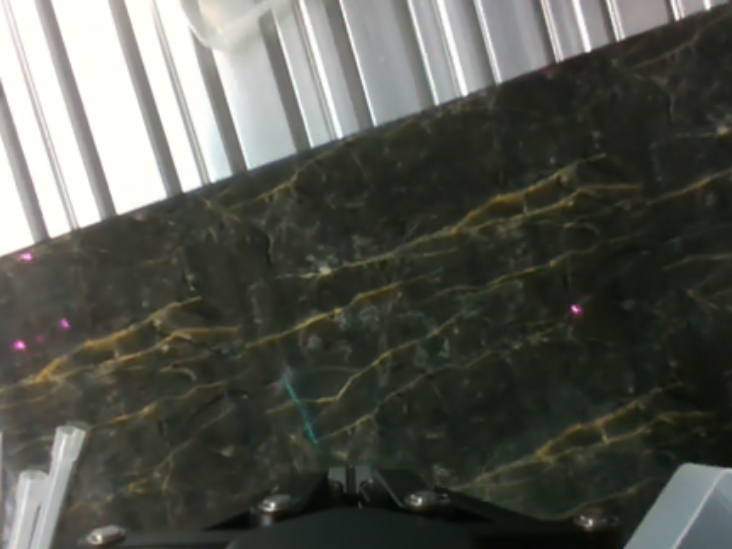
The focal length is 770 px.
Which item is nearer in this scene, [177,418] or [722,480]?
[722,480]

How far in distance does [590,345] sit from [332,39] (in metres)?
0.242

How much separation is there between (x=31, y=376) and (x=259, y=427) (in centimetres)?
13.4

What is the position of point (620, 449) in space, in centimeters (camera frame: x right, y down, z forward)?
(15.7, 10.8, 47.5)

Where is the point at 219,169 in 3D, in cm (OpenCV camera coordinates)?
(-8.6, -6.2, 45.2)

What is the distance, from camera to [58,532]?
44.9 centimetres

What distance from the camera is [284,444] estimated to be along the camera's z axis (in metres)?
0.459

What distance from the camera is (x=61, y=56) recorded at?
444 millimetres

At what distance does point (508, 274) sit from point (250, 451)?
0.188 meters

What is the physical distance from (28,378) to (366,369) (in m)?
0.196

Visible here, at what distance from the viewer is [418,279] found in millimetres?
463

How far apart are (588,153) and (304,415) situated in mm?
234

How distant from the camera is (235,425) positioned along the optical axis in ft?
1.498

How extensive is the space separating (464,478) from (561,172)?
19.5 cm

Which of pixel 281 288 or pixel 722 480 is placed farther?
pixel 281 288

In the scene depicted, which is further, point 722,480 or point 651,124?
point 651,124

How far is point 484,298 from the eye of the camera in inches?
18.34

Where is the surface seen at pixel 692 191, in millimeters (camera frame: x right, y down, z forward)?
(201, -51, 474)

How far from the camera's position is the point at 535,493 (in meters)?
0.472

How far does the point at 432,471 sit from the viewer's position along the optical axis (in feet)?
1.531

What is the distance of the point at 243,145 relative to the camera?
453 millimetres
